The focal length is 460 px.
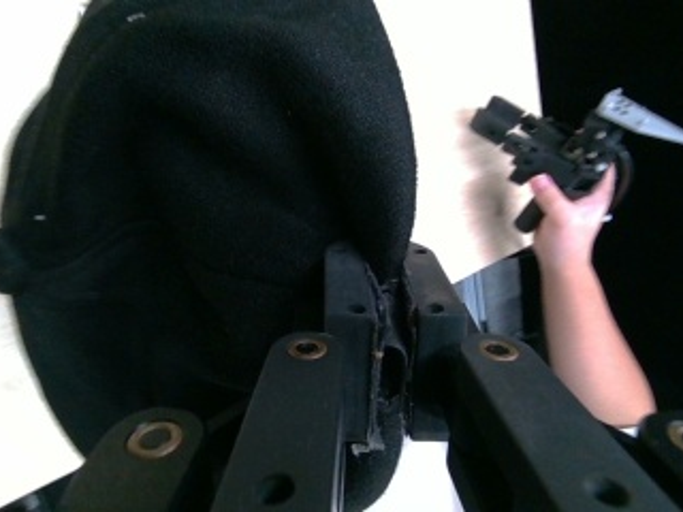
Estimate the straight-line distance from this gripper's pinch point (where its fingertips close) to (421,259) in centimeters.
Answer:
1.1

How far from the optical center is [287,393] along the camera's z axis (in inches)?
2.49

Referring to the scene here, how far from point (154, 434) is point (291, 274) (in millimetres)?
68

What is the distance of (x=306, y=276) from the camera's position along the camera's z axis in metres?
0.125

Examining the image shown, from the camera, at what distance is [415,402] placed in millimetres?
86

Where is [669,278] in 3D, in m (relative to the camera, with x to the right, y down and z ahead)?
(0.844, 0.058, 1.191)

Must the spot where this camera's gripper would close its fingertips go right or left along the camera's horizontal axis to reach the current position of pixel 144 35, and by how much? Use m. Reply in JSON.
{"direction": "left", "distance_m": 0.052}

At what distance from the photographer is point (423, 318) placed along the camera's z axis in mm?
82

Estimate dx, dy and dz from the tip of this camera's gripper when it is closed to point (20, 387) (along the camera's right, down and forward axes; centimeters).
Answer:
(-20.4, 7.8, 16.6)

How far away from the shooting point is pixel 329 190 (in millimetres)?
116

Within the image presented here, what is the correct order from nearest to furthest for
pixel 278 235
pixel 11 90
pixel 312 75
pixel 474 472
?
1. pixel 474 472
2. pixel 312 75
3. pixel 278 235
4. pixel 11 90

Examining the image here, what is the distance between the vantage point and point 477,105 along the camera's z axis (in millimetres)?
543

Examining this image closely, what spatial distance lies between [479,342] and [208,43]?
0.267ft

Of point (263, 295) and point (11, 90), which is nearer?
point (263, 295)

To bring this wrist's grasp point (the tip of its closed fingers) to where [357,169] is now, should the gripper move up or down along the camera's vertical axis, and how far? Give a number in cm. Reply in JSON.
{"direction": "up", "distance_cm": 2.1}

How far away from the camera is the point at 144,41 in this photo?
9.9cm

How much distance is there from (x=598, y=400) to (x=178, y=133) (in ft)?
1.893

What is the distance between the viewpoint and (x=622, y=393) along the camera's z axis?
0.535 m

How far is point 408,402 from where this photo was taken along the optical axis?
0.291 ft

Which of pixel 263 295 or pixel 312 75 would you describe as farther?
pixel 263 295

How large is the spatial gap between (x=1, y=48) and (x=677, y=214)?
1.360m

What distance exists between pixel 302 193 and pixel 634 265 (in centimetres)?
138.2

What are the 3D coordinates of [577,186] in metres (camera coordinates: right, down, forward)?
(0.233, -0.068, 0.457)

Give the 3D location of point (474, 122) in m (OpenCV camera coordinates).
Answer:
(0.140, -0.140, 0.488)

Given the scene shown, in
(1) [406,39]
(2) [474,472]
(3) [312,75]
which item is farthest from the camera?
(1) [406,39]

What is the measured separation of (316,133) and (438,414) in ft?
0.207
